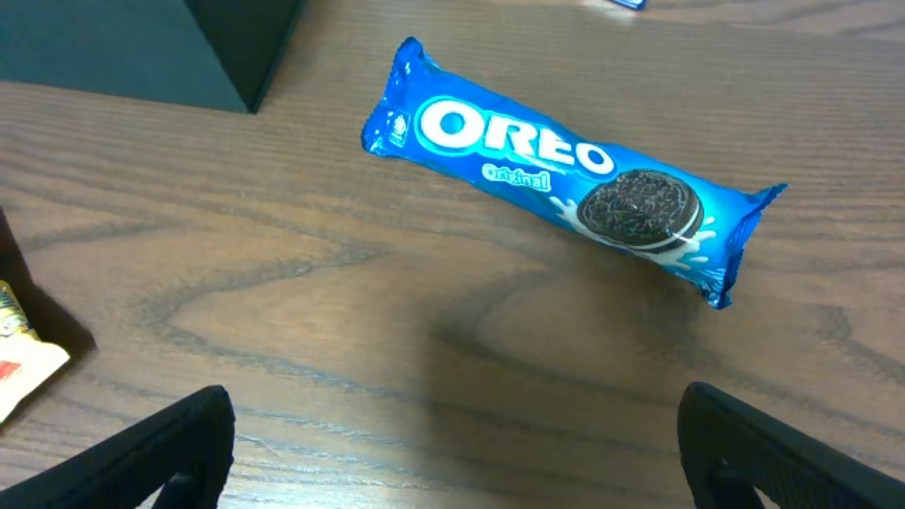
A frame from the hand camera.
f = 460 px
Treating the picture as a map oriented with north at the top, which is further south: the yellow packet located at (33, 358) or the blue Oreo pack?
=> the yellow packet
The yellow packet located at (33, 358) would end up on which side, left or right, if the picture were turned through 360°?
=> left
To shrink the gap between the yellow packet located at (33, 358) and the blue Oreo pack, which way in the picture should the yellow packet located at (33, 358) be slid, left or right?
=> right
